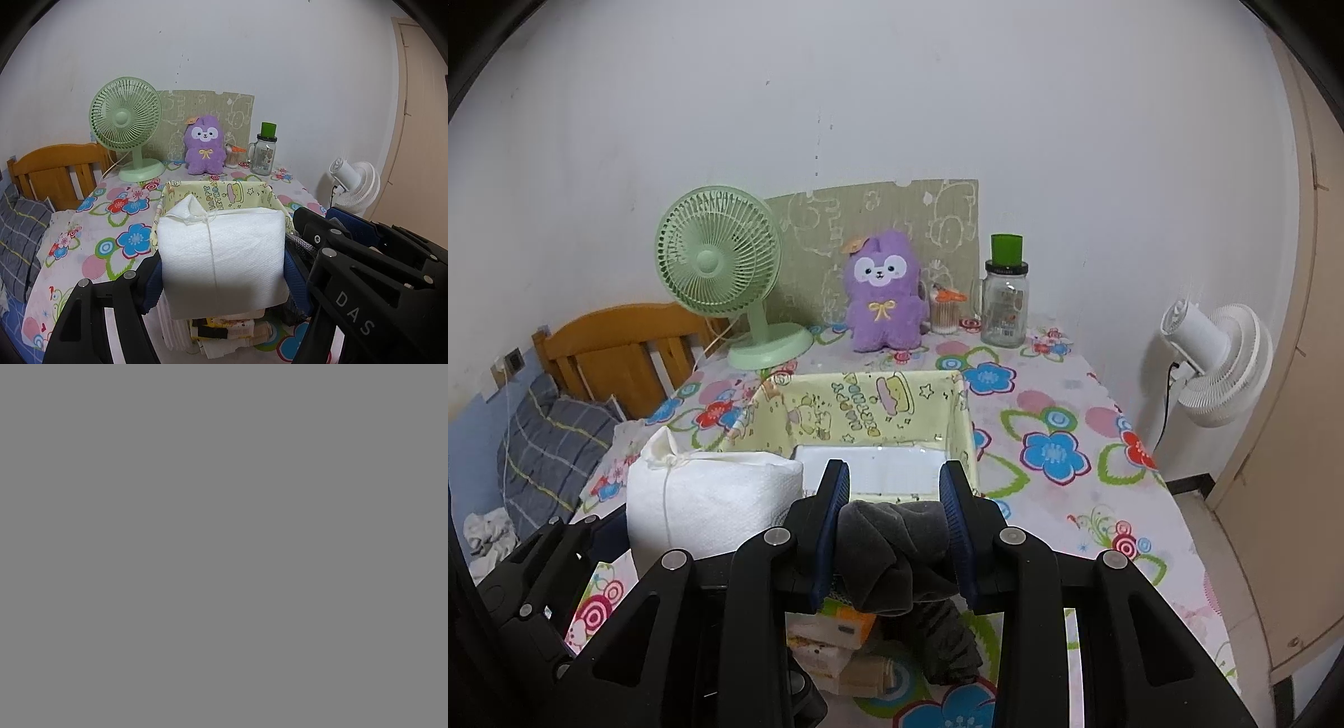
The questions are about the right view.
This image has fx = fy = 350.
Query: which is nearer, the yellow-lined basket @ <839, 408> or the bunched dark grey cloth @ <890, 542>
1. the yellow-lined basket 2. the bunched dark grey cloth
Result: 2.
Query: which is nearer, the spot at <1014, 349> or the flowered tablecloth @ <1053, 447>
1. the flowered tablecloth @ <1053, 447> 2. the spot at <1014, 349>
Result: 1.
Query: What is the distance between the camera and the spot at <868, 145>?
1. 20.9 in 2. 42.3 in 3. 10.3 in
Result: 1.
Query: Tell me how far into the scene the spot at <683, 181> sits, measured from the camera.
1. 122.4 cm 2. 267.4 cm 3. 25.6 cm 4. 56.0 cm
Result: 4.
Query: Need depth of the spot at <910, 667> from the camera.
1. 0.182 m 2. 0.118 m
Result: 1.
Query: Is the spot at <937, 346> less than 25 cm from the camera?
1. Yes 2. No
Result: 2.
